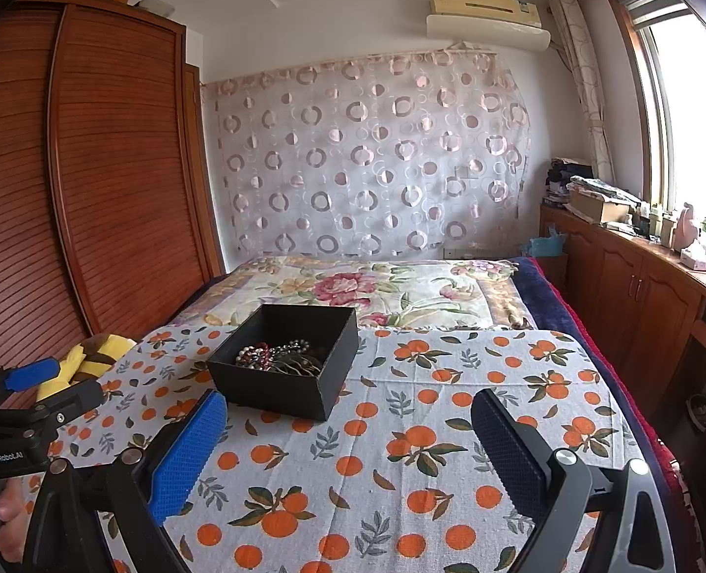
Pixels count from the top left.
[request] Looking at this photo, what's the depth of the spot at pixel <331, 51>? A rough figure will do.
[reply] 1.7 meters
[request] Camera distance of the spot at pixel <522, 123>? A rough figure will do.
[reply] 1.7 meters
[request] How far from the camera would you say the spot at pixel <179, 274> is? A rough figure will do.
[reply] 1.2 meters
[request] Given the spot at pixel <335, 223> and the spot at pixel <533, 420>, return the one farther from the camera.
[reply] the spot at pixel <335, 223>
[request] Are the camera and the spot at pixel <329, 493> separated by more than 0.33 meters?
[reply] no
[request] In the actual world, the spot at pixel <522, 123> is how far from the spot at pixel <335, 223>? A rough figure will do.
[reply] 1.6 meters
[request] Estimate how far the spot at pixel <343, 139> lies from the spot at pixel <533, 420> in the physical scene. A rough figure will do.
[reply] 2.1 meters
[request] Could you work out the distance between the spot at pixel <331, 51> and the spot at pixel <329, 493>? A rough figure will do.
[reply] 2.4 meters
